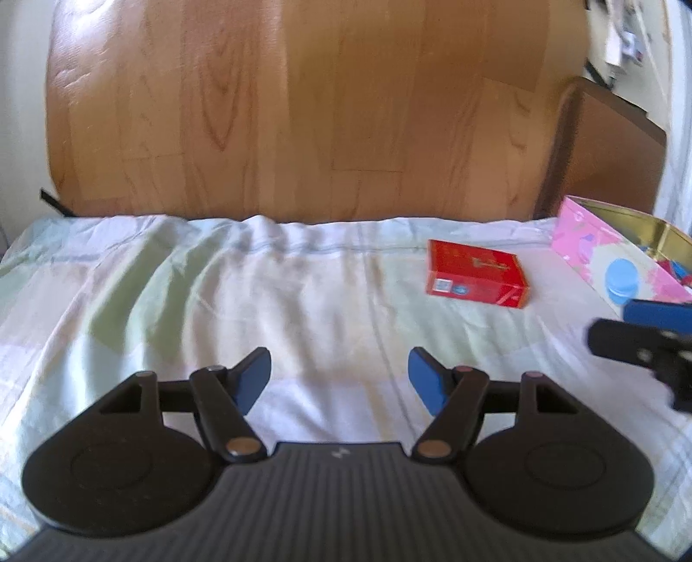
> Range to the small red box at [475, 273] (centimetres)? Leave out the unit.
24.8
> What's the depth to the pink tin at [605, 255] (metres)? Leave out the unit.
0.253
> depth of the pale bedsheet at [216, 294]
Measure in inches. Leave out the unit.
9.4
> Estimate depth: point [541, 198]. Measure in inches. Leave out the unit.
15.8
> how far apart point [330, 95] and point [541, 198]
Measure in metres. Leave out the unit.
0.334
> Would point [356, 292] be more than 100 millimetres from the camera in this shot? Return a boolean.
True
